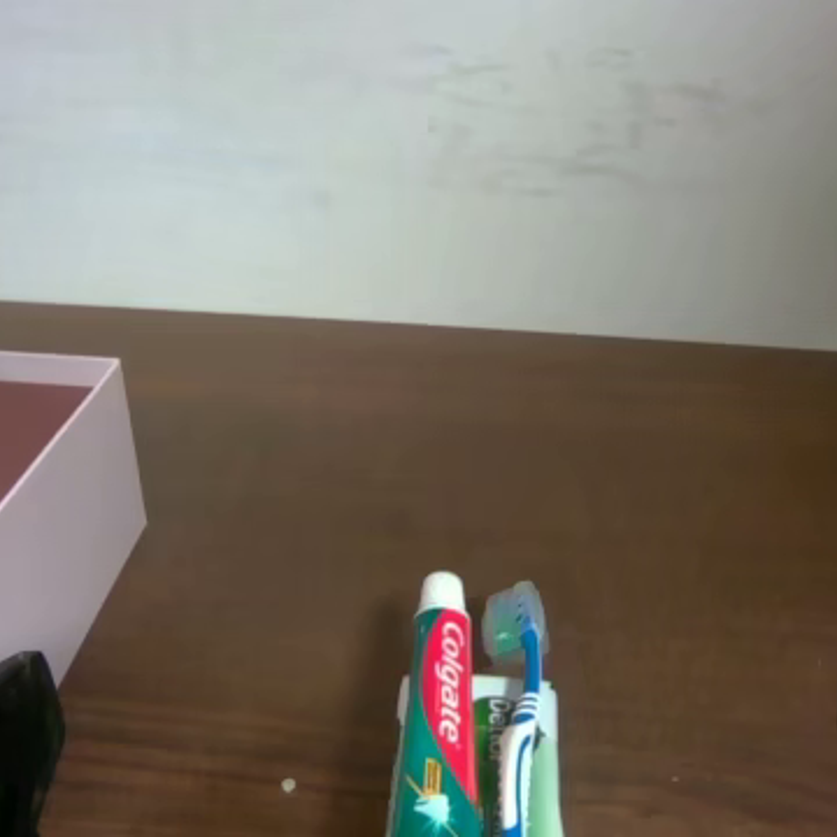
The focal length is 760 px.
Query: What advance is still needed to bring the fingertips level with the toothpaste tube at <435, 787>? A rough figure will do. Say it as you would aloud.
Result: eight centimetres
Query: To get the tool pointing straight at the toothpaste tube at <435, 787>, which way do I go and by how much? A rough figure will do. Say it as you would aloud.
Result: zero centimetres to the right and twelve centimetres down
